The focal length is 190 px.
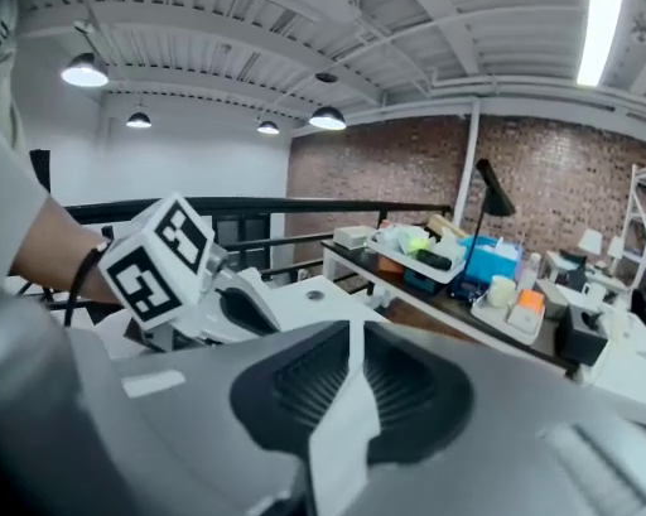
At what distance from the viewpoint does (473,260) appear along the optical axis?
707 mm

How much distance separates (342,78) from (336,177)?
2195mm

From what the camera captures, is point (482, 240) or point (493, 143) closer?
point (482, 240)

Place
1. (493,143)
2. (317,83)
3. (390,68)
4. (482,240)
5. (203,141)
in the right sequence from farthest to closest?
(203,141), (317,83), (390,68), (493,143), (482,240)

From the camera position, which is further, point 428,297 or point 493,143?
point 493,143

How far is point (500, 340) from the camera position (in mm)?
405

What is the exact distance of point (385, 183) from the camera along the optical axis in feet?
10.219

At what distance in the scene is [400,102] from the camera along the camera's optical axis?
2.526 metres

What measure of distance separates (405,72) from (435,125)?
36.77 inches

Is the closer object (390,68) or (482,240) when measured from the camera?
(482,240)

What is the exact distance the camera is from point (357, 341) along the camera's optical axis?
0.413 meters

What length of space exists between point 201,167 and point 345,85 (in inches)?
173.72

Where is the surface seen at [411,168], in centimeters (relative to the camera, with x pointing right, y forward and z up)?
(141.6, 262.2, 143.7)

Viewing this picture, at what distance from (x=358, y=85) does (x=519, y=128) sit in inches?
100.09

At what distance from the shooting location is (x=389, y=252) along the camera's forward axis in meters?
0.706

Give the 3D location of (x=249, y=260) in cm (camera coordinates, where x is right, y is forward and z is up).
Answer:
(-251.5, 646.0, -11.9)

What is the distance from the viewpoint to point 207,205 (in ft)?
2.422

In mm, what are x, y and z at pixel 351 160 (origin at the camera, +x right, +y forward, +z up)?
(568, 3705, 2079)

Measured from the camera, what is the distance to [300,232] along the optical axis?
19.408 feet

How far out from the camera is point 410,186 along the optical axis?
2.714 m

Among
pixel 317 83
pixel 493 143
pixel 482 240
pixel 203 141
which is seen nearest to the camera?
pixel 482 240

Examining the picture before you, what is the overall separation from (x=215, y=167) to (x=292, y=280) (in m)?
4.073

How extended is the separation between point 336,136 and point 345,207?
12.456 ft
